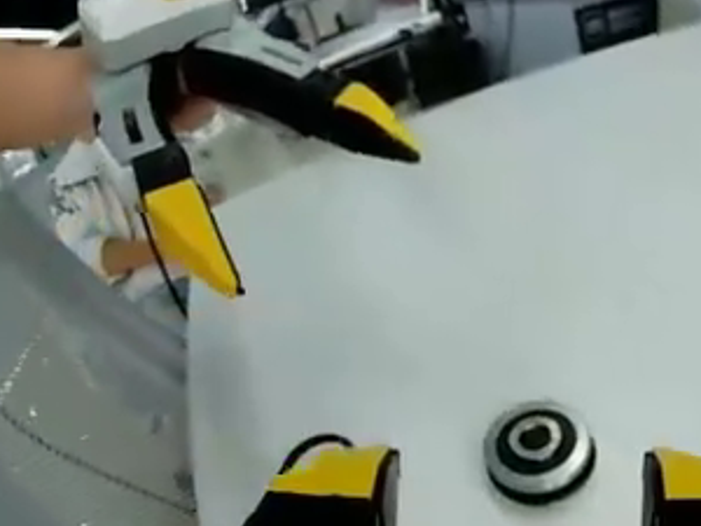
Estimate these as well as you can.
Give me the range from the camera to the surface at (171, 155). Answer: approx. 19.1 cm
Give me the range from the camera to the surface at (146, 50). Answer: approx. 20.9 cm
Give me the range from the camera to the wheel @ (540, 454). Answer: approx. 16.2 cm
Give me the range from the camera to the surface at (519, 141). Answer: approx. 45.6 cm
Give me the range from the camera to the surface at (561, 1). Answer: approx. 164.0 cm
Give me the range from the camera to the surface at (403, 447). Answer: approx. 21.7 cm
